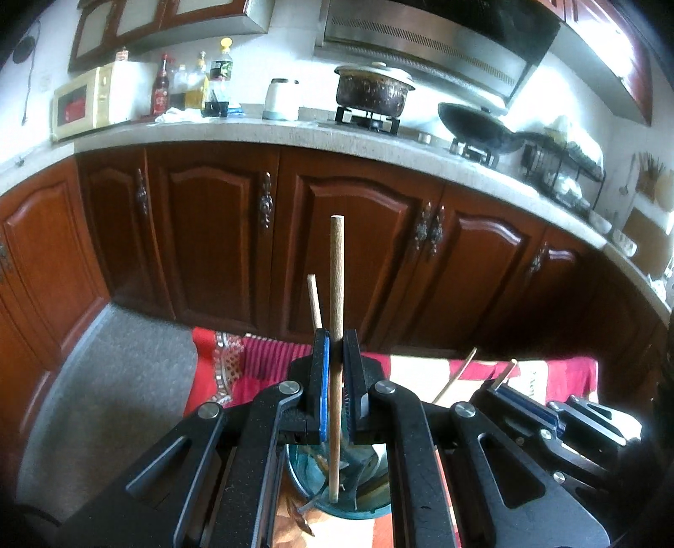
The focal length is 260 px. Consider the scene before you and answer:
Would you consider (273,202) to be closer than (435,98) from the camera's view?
Yes

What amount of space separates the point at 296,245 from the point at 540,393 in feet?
2.215

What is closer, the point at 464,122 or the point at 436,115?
the point at 464,122

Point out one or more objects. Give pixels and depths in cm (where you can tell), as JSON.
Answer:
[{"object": "wok", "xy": [476, 124], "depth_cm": 61.4}, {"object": "grey counter", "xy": [253, 131], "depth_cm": 49.6}, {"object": "microwave", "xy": [91, 103]}, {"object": "brown wooden chopstick", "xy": [336, 295], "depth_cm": 13.1}, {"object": "teal glass cup", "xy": [338, 507]}, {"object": "pot", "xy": [373, 91], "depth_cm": 57.8}]

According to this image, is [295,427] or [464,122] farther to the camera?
[464,122]

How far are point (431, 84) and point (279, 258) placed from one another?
37.64 inches

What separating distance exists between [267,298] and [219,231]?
25.9 centimetres

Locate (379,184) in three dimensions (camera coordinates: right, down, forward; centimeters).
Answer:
(11.0, -21.7, 58.1)

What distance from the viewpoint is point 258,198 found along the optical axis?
2.007 feet

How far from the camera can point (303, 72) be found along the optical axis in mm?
836

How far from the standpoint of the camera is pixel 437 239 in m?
0.651

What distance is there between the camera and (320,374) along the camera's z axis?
88 millimetres

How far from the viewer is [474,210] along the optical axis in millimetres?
597

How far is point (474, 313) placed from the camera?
2.645ft

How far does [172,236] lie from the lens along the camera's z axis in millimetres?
682

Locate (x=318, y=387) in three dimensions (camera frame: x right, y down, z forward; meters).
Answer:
(-0.005, 0.037, 0.082)

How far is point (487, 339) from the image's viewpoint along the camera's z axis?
0.877 m

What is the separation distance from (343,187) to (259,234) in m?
0.255
